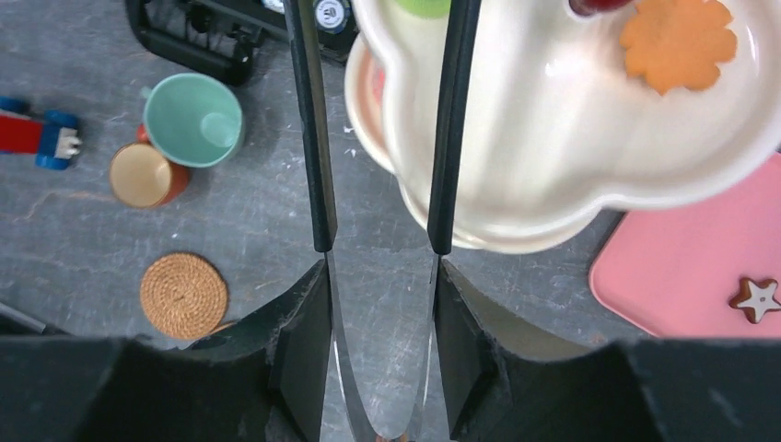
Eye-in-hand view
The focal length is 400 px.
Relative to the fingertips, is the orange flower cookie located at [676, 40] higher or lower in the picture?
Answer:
In the picture, the orange flower cookie located at [676, 40] appears higher than the fingertips.
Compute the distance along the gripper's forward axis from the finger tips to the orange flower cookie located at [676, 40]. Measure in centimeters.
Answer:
8.1 cm.
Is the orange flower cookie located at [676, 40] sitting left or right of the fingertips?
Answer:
Confirmed: right.
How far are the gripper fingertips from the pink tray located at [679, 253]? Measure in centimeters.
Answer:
Looks like 40.7 cm.
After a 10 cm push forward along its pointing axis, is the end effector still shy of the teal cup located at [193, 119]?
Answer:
yes
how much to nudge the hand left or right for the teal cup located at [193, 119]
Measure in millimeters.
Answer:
Roughly 205 mm left for the teal cup located at [193, 119].
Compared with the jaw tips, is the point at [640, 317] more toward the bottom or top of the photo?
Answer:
The point at [640, 317] is closer to the bottom edge than the jaw tips.
